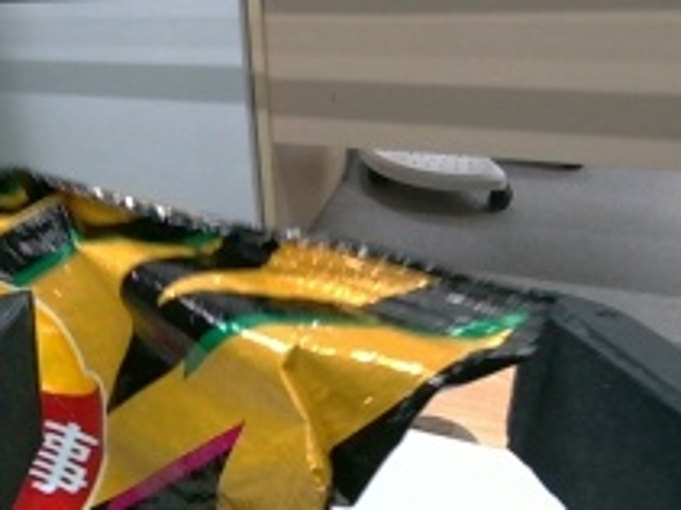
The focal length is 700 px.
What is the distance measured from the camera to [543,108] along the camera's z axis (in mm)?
1276

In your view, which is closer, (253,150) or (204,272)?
(204,272)

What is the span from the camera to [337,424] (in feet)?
0.240

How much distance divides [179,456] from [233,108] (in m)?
1.339

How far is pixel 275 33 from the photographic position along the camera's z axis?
132.5 cm

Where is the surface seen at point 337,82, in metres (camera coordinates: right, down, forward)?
(-0.012, -0.322, 1.347)

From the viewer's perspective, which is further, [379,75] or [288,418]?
[379,75]

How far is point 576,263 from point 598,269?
4.5 centimetres

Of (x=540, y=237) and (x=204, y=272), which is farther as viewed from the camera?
(x=540, y=237)

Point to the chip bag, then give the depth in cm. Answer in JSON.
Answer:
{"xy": [182, 437], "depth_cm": 9.7}

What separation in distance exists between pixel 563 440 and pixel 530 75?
123.6cm

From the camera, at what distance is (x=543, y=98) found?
4.155 feet

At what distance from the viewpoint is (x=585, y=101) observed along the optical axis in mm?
1254

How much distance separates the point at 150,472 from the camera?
0.330ft

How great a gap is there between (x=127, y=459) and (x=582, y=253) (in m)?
1.628

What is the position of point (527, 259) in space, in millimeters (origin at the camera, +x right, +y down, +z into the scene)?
(397, 13, 1620)

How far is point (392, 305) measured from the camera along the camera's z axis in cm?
9.2

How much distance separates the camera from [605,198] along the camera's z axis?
1867 millimetres
